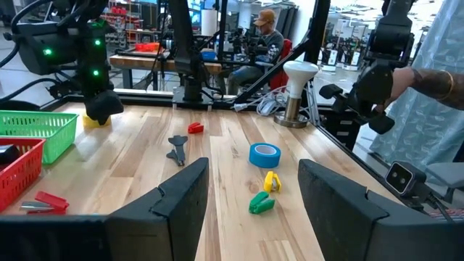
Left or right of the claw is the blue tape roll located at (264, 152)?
Looks like right.
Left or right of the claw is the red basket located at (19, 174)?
Looks like left.
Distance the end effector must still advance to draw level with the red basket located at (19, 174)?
The red basket located at (19, 174): 18.1 cm.
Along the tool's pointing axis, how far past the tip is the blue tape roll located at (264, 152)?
Close to 33.7 cm.
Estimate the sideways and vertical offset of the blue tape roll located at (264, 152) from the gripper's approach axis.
Move the gripper 5.1 cm to the right and 14.3 cm down.
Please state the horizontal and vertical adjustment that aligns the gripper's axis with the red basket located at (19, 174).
To center the red basket located at (19, 174) on the tool axis, the gripper moves 30.2 cm to the left and 10.5 cm down.
